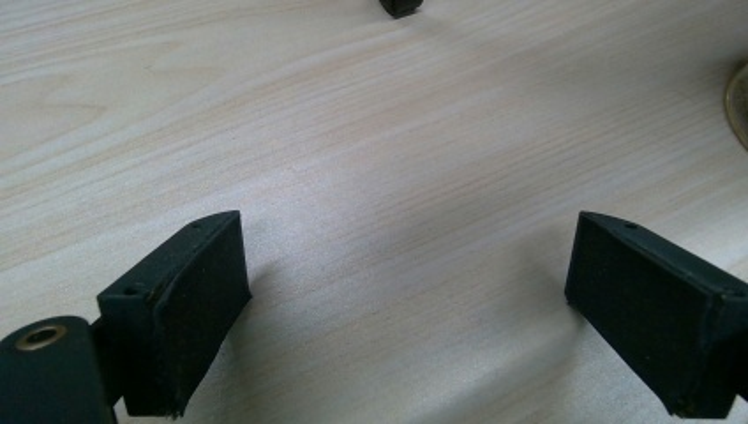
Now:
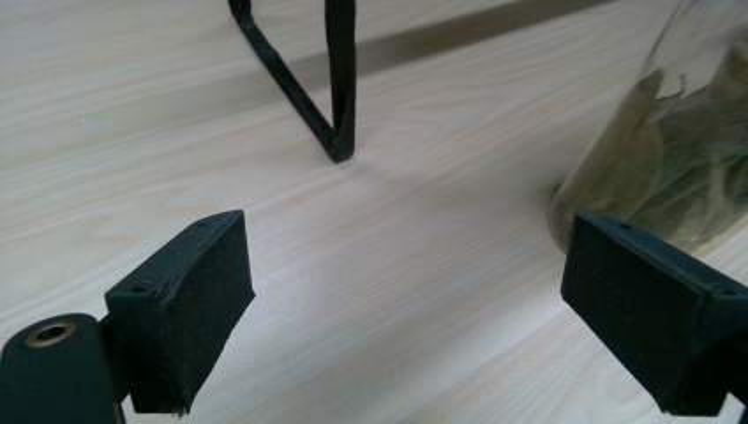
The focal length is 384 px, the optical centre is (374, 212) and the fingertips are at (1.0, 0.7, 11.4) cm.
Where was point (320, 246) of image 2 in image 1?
[370, 128]
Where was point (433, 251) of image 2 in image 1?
[542, 145]
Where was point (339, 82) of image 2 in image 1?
out of view
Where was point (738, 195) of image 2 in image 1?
out of view
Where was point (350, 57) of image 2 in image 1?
out of view
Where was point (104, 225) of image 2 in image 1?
[65, 87]
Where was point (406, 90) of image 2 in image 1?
out of view
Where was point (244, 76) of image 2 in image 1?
out of view
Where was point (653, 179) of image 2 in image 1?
out of view
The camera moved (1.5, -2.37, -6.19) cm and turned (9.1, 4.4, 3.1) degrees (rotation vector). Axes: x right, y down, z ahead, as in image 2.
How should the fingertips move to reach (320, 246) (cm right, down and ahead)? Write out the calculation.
Match in image 1: (370, 128)
Lens distortion: small
With the camera's turn undone = (370, 128) rotated by (-9.1, -4.4, -3.1) degrees = (338, 191)
Parallax in y = 191 - 246 = -55 px
Pixels from centre = 191 - 212 = -21 px
Depth = (focal length * move down - pixels from centre * move ahead) / parallax = (384 * (-2.37) - (-21) * (-6.19)) / (-55) = (-910.08 - 129.99) / (-55) = -1040.07 / (-55) = 18.9 cm
Right of the camera = (x - centre x) * depth / focal length = (320 - 374) * 18.9 / 384 = -2.7 cm
Down from the camera = (y - centre y) * depth / focal length = (246 - 212) * 18.9 / 384 = 1.7 cm
From the fingertips = (right, down, depth) - fingertips = (-2.7, 1.7, 18.9) - (1.0, 0.7, 11.4) = (-3.7, 1.0, 7.5) cm
If I closed now, would that point be between the fingertips? no
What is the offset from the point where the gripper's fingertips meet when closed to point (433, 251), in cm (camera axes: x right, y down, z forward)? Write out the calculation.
Match in image 1: (542, 145)
Lens distortion: small
With the camera's turn undone = (542, 145) rotated by (-9.1, -4.4, -3.1) degrees = (503, 200)
Parallax in x = 503 - 433 = 70 px
Pixels from centre = 503 - 374 = 129 px
Depth = (focal length * move right - pixels from centre * move ahead) / parallax = (384 * 1.5 - 129 * (-6.19)) / 70 = (576 - (-798.51)) / 70 = 1374.51 / 70 = 19.6 cm
Right of the camera = (x - centre x) * depth / focal length = (433 - 374) * 19.6 / 384 = 3.0 cm
Down from the camera = (y - centre y) * depth / focal length = (251 - 212) * 19.6 / 384 = 2.0 cm
From the fingertips = (right, down, depth) - fingertips = (3.0, 2.0, 19.6) - (1.0, 0.7, 11.4) = (2.0, 1.3, 8.2) cm
If I closed now, would that point be between the fingertips? no
